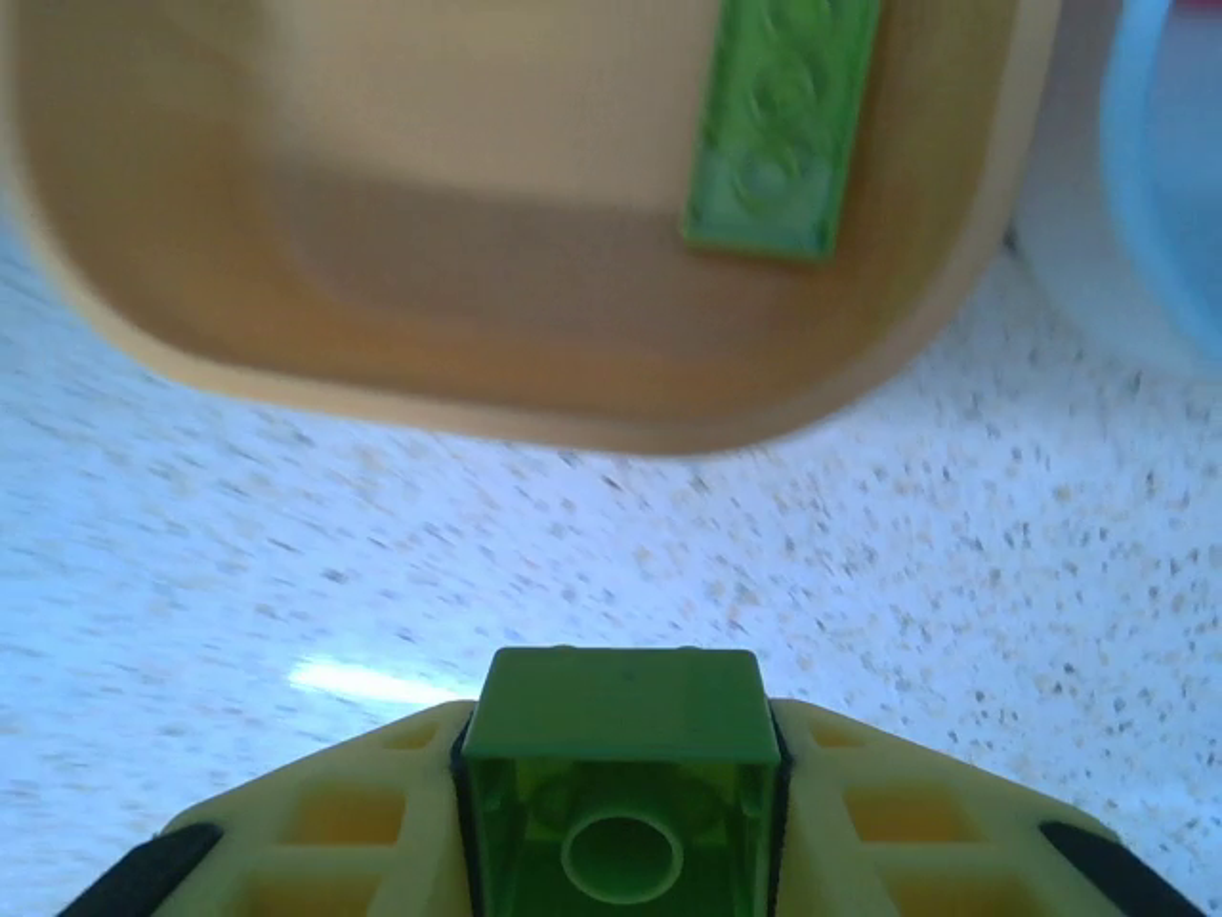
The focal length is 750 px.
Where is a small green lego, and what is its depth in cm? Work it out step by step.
Position in the image: (791, 58)
Edge pixels: (705, 108), (854, 135)
Size in pixels = √((854 − 705)² + (135 − 108)²) = 151 px
Actual size ≈ 3.2 cm
Depth = focal length × actual size / size in pixels = 750 × 3.2 / 151 = 15.9 cm
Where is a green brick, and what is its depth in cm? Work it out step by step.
Position in the image: (621, 768)
Edge pixels: (466, 782), (776, 782)
Size in pixels = 776 − 466 = 310 px
Actual size ≈ 3.0 cm
Depth = focal length × actual size / size in pixels = 750 × 3.0 / 310 = 7.3 cm
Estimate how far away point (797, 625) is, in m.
0.18
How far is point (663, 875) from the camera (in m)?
0.08
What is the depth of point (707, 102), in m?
0.16
